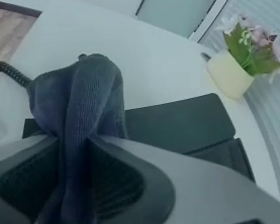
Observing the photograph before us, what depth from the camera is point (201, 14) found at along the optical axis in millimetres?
674

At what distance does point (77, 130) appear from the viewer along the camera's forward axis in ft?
0.340

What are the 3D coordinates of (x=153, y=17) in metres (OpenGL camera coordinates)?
(0.155, 0.722, -1.114)

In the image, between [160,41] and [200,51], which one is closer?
[160,41]

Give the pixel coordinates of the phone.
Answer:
(184,120)

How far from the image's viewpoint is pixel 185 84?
35.8 cm

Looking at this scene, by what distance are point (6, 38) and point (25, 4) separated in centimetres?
50.5

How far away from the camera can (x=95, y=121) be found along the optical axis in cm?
10.9

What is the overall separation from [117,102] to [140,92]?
0.488ft

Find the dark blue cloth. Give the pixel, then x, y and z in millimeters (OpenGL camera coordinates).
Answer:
(85,98), at (-37, 8, -103)

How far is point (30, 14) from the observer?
1071 mm

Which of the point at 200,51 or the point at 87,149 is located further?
the point at 200,51

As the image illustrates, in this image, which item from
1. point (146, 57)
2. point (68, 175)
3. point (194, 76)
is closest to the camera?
point (68, 175)

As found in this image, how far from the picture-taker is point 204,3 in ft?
2.129

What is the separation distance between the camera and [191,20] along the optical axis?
2.422 feet

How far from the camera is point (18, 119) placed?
13.6cm

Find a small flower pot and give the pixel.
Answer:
[240,64]

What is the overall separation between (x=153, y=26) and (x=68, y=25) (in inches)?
11.48

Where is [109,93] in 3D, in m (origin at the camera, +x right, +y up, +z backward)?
(-0.022, 0.013, -0.116)

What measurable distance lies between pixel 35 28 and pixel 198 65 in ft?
1.431
